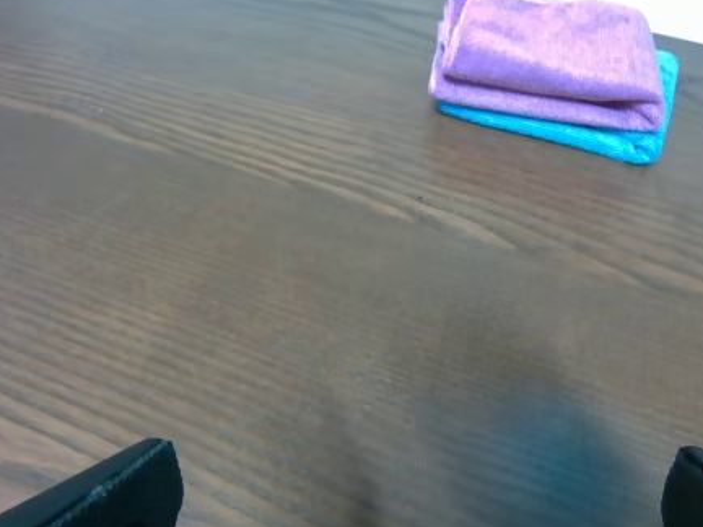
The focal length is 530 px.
> Swinging the camera left or right would put the blue cloth located at (630, 145) closer to the centre of view. Which is it?
right
> If the blue cloth located at (630, 145) were dragged vertically to the bottom of the photo, would the bottom-left quarter contain it?
no
